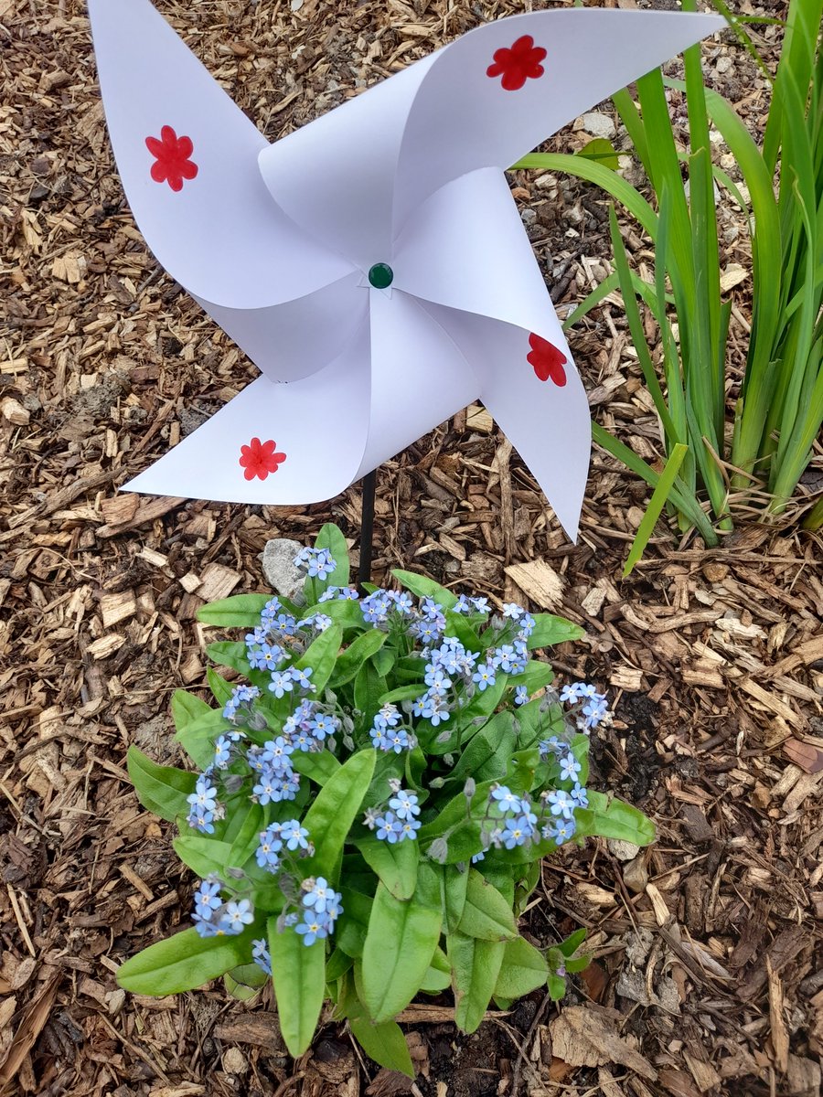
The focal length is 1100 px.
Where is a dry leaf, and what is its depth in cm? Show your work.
Pixel: (593, 1042)
Edge pixels: (552, 1022), (657, 1071)
Apparent size = sqrt((657 - 552)^2 + (1071 - 1022)^2) = 116 px
Physical size ≈ 5.5 cm
Depth = focal length * physical size / apparent size = 1100 * 5.5 / 116 = 52.2 cm
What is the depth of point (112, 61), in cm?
42.9
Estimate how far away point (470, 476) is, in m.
0.711
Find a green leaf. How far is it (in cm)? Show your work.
Pixel: (396, 953)
Edge pixels: (382, 1020), (408, 899)
Apparent size = sqrt((408 - 382)^2 + (1020 - 899)^2) = 124 px
Physical size ≈ 4.6 cm
Depth = focal length * physical size / apparent size = 1100 * 4.6 / 124 = 40.8 cm
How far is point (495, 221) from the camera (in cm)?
45.8
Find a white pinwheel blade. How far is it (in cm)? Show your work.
Pixel: (527, 87)
Edge pixels: (399, 159), (718, 17)
Apparent size = sqrt((718 - 399)^2 + (159 - 17)^2) = 349 px
Physical size ≈ 13.8 cm
Depth = focal length * physical size / apparent size = 1100 * 13.8 / 349 = 43.5 cm
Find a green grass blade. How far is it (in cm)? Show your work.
Pixel: (655, 506)
Edge pixels: (625, 578), (681, 443)
Apparent size = sqrt((681 - 625)^2 + (578 - 443)^2) = 146 px
Physical size ≈ 7.1 cm
Depth = focal length * physical size / apparent size = 1100 * 7.1 / 146 = 53.5 cm
